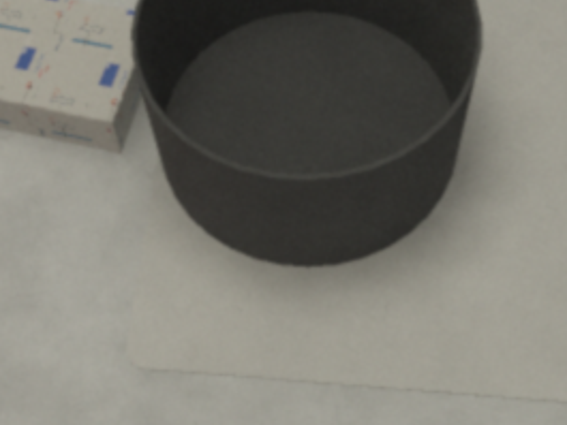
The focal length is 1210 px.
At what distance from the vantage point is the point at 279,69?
2.634 ft

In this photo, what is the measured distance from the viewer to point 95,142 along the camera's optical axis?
77.7 centimetres

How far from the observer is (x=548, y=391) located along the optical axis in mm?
700

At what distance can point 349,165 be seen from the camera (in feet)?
2.517

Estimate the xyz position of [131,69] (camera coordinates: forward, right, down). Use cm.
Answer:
(76.6, -9.7, -9.2)

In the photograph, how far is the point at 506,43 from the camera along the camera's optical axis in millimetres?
812

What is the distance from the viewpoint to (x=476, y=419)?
69.6 centimetres

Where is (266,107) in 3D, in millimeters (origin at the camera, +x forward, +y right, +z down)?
(789, -11, -69)

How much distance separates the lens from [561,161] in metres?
0.769

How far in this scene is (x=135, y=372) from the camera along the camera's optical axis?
714 millimetres
